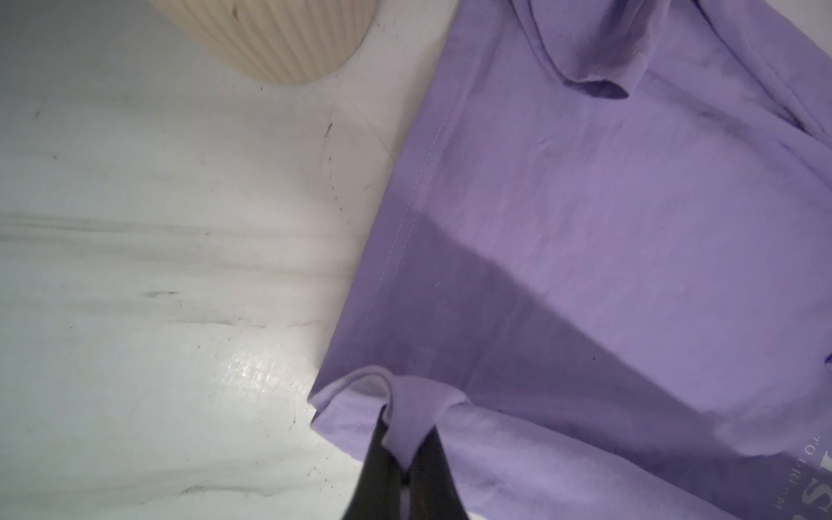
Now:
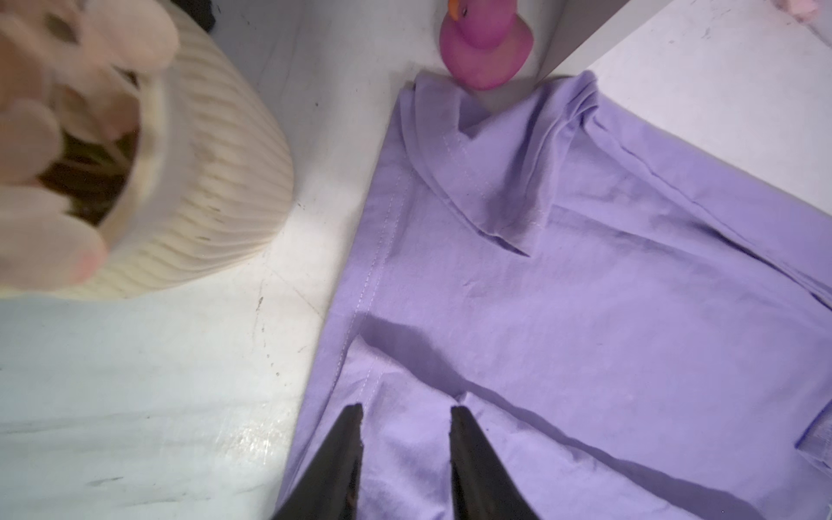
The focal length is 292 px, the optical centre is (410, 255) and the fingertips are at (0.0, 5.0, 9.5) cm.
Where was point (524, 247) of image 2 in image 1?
[624, 82]
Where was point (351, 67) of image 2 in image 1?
out of view
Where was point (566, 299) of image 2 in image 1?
[639, 172]
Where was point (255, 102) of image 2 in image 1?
out of view
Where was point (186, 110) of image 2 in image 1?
out of view
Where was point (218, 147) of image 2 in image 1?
out of view
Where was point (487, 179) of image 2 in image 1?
[584, 19]
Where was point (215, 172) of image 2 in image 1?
out of view
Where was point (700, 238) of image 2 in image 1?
[783, 128]
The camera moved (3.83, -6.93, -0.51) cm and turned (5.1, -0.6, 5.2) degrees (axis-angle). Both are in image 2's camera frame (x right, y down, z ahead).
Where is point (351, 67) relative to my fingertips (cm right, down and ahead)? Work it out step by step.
Match in image 1: out of view, so can't triangulate
Estimated depth ≈ 16.5 cm
Right of the camera ≈ -3.3 cm
Down from the camera ≈ -10.0 cm
Offset = (right, down, depth) − fingertips = (-3.3, -10.0, 16.5) − (0.0, 5.0, 9.5) = (-3.3, -15.0, 7.0) cm
Between the fingers? no
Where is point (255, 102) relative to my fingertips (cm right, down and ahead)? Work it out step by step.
Match in image 1: out of view, so can't triangulate
Estimated depth ≈ 11.7 cm
Right of the camera ≈ -6.2 cm
Down from the camera ≈ -5.8 cm
Offset = (right, down, depth) − fingertips = (-6.2, -5.8, 11.7) − (0.0, 5.0, 9.5) = (-6.2, -10.8, 2.2) cm
Between the fingers? no
